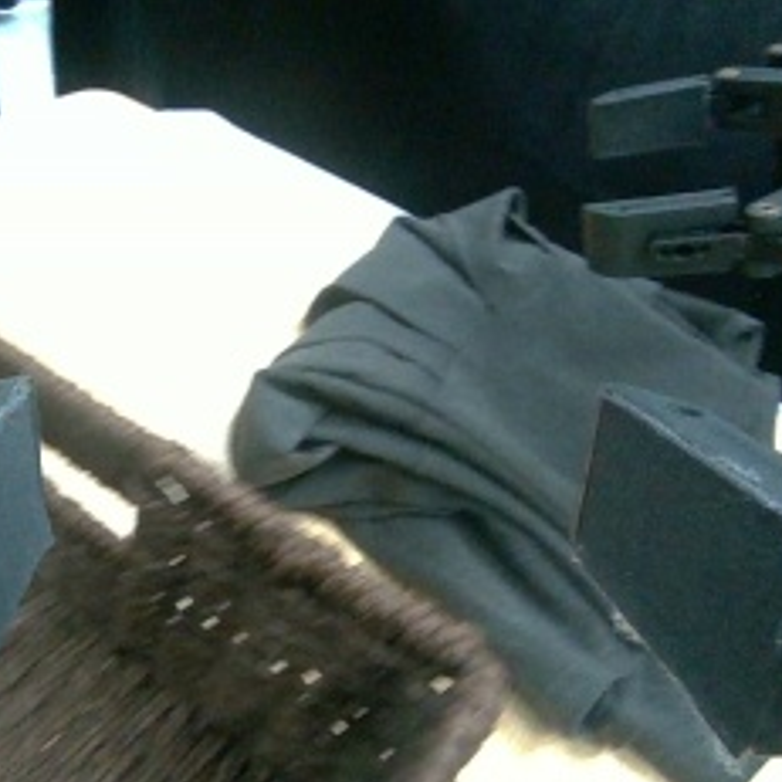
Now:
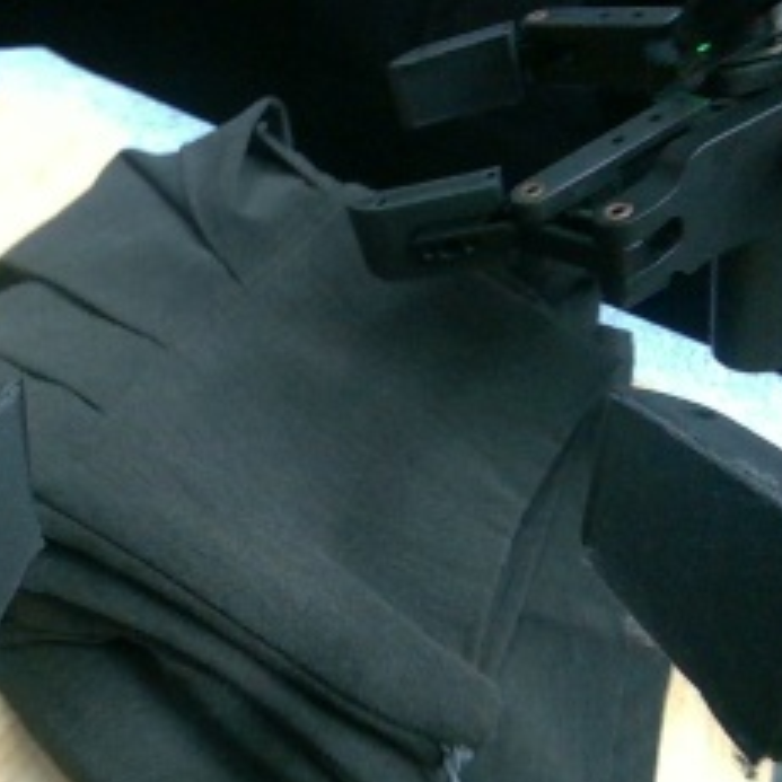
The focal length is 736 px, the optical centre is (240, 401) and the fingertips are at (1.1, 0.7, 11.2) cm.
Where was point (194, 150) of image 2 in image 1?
[459, 220]
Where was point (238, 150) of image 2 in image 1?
[497, 222]
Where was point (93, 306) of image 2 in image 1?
[403, 320]
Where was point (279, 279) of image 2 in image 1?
[525, 313]
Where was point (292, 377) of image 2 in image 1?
[537, 381]
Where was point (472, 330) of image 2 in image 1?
[663, 361]
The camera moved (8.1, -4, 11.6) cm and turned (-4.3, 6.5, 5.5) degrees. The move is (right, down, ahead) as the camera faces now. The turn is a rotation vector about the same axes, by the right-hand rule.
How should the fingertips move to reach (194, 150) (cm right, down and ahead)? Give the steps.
In image 1: (459, 220)
Lens distortion: small
With the camera's turn undone = (459, 220) rotated by (4.3, -6.5, -5.5) degrees = (354, 149)
Shift in x = 354 − 194 = 160 px
Pixels from centre = 354 − 240 = 114 px
Depth = (focal length × move right − pixels from centre × move ahead) / shift = (736 × 8.1 − 114 × 11.6) / 160 = (5961.6 − 1322.4) / 160 = 4639.2 / 160 = 29.0 cm
Right of the camera = (x − centre x) × depth / focal length = (194 − 240) × 29.0 / 736 = -1.8 cm
Down from the camera = (y − centre y) × depth / focal length = (150 − 401) × 29.0 / 736 = -9.9 cm
Offset = (right, down, depth) − fingertips = (-1.8, -9.9, 29.0) − (1.1, 0.7, 11.2) = (-2.9, -10.6, 17.8) cm
Between the fingers? no
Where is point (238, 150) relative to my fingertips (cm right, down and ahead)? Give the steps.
In image 1: (497, 222)
Lens distortion: small
With the camera's turn undone = (497, 222) rotated by (4.3, -6.5, -5.5) degrees = (391, 149)
Shift in x = 391 − 238 = 153 px
Pixels from centre = 391 − 240 = 151 px
Depth = (focal length × move right − pixels from centre × move ahead) / shift = (736 × 8.1 − 151 × 11.6) / 153 = (5961.6 − 1751.6) / 153 = 4210 / 153 = 27.5 cm
Right of the camera = (x − centre x) × depth / focal length = (238 − 240) × 27.5 / 736 = -0.1 cm
Down from the camera = (y − centre y) × depth / focal length = (150 − 401) × 27.5 / 736 = -9.4 cm
Offset = (right, down, depth) − fingertips = (-0.1, -9.4, 27.5) − (1.1, 0.7, 11.2) = (-1.2, -10.1, 16.3) cm
Between the fingers? no
